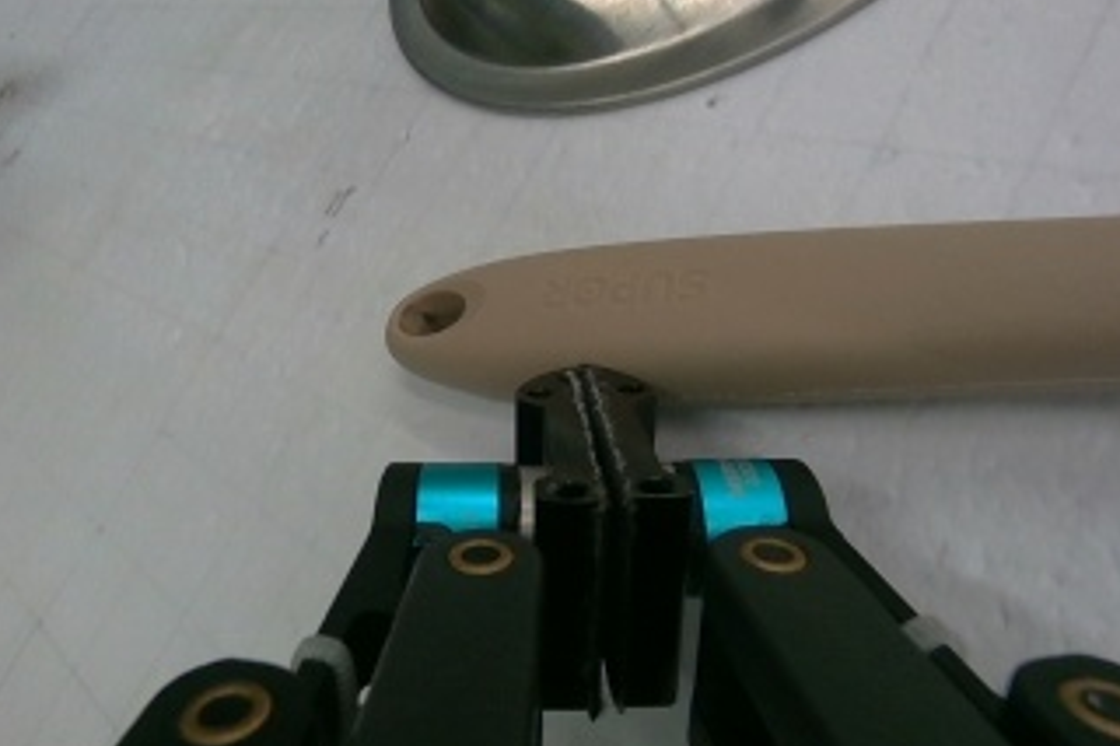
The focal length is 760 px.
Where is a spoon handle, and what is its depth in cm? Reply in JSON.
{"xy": [880, 309], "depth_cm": 9.1}
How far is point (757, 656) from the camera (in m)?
0.060
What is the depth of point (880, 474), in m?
0.093
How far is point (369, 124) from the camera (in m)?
0.176
